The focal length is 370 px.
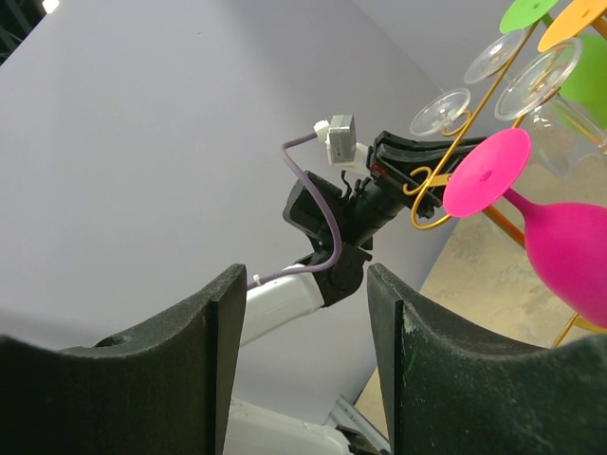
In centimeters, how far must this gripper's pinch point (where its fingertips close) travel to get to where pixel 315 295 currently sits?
30.6

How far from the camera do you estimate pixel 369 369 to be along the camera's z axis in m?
0.84

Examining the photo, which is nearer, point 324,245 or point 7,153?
point 324,245

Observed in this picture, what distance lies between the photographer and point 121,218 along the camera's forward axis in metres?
0.71

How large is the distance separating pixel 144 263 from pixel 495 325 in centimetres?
64.4

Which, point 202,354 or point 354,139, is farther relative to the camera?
point 354,139

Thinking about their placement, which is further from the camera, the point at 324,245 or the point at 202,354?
the point at 324,245

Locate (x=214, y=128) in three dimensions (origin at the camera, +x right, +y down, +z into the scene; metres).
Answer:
(-0.194, -0.212, 0.758)

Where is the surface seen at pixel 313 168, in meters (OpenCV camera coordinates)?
(0.008, -0.140, 0.813)

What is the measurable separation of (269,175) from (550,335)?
56.7 centimetres

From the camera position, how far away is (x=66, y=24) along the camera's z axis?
0.69 m

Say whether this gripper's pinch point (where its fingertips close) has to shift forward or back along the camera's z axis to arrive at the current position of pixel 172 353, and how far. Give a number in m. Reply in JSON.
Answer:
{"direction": "back", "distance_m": 0.081}

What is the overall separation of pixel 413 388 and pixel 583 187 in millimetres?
711

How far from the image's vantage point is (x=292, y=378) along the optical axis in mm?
788

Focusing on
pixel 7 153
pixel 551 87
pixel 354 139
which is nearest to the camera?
pixel 551 87

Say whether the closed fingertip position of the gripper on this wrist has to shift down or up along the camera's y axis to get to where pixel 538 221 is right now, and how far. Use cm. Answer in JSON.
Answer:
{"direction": "up", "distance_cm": 2.4}

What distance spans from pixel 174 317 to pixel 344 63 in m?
0.85

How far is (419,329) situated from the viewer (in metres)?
0.08

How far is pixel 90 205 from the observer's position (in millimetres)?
698

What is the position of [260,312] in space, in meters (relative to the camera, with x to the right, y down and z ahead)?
(-0.058, 0.093, 0.435)

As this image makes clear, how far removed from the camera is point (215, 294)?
0.355ft

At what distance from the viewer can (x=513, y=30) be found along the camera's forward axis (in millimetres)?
388

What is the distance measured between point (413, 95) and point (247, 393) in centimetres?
76.8

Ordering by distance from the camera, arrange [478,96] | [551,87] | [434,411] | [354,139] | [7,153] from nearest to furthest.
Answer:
[434,411]
[551,87]
[354,139]
[7,153]
[478,96]

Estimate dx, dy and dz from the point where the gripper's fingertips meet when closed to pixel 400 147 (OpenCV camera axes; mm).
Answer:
(103, -111, 266)

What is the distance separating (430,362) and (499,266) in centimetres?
68.8

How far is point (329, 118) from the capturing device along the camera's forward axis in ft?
2.71
